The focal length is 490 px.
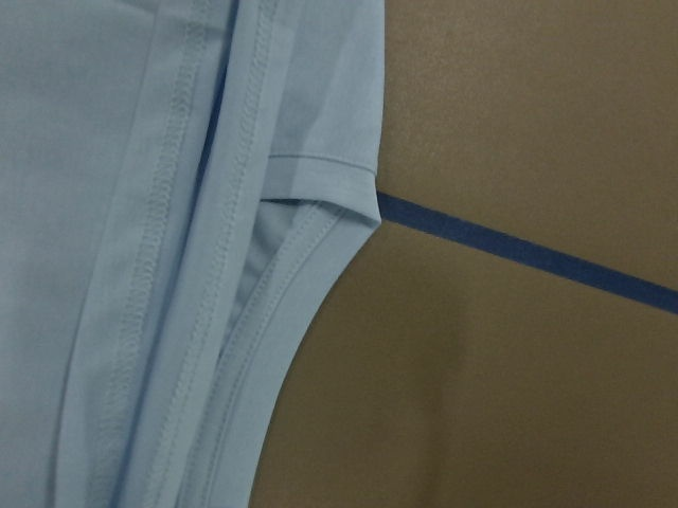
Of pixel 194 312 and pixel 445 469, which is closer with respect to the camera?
pixel 194 312

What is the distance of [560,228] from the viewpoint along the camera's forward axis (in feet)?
0.684

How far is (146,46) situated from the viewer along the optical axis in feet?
0.583

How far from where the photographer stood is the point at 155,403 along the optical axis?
0.170m

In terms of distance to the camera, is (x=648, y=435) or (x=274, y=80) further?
(x=648, y=435)

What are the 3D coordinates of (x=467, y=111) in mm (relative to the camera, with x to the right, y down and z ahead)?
(53, -58, 203)

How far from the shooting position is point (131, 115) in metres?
0.176

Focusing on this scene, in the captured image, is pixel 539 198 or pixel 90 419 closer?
pixel 90 419

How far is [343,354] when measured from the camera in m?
0.187

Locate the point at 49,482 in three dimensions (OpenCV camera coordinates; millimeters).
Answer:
(-96, 76, 162)

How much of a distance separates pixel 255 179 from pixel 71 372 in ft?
0.299

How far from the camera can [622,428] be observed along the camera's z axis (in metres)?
0.209

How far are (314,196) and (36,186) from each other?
0.096 metres

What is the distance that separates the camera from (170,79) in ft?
0.585

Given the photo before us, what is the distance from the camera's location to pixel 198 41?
181 millimetres

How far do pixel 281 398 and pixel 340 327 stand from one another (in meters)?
0.034

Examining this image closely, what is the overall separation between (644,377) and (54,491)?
0.768 feet

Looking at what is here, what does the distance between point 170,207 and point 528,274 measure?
5.69 inches

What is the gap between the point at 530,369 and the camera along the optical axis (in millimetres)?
202

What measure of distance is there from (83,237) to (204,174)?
1.86 inches

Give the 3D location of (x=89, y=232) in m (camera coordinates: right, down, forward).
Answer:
(-0.087, -0.007, 0.171)
